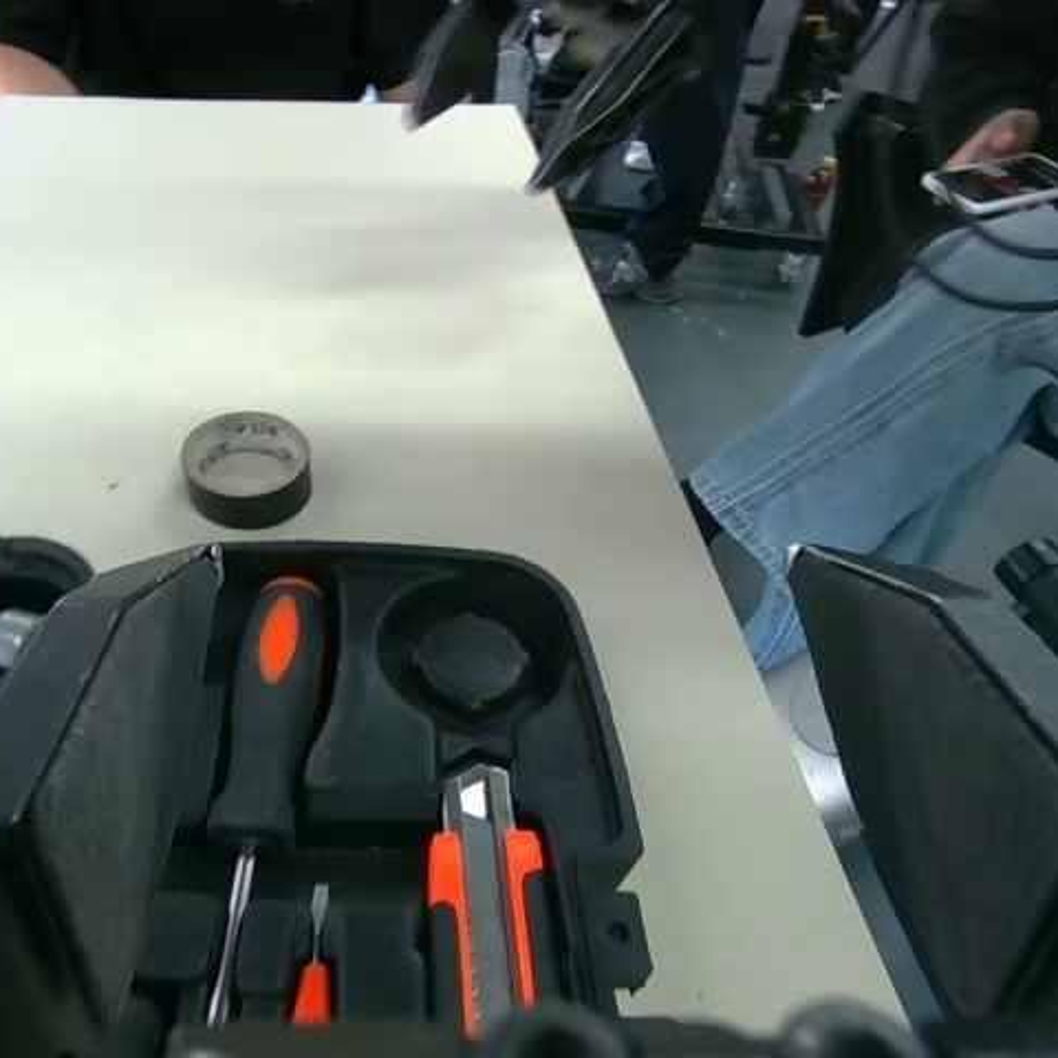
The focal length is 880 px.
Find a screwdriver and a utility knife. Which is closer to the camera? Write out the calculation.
Screwdriver: pixel (263, 715), depth ≈ 23.9 cm
Utility knife: pixel (479, 871), depth ≈ 21.1 cm
Comparison: 21.1 < 23.9
Answer: utility knife
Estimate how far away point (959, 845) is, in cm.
7.1
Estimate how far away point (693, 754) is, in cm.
26.6
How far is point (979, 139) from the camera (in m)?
0.81
